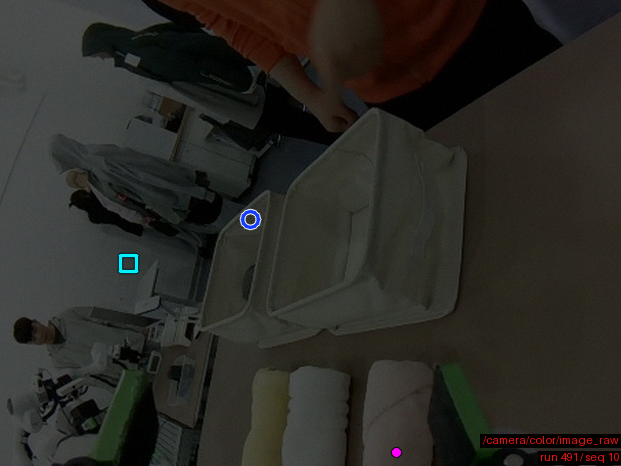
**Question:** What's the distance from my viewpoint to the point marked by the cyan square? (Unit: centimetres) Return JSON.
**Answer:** {"answer_cm": 535}

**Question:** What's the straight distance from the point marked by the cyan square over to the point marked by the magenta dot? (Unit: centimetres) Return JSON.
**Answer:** {"answer_cm": 533}

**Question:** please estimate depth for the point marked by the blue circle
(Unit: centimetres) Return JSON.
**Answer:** {"answer_cm": 97}

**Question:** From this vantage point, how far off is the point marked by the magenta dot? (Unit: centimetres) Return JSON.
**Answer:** {"answer_cm": 47}

